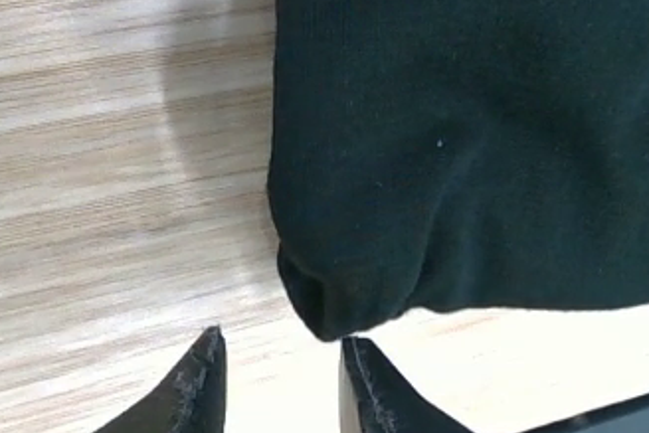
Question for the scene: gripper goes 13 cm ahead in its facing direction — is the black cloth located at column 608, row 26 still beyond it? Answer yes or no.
No
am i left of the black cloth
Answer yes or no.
Yes
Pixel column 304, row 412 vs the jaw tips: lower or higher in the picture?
Lower
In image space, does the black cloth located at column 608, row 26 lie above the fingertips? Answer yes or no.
Yes
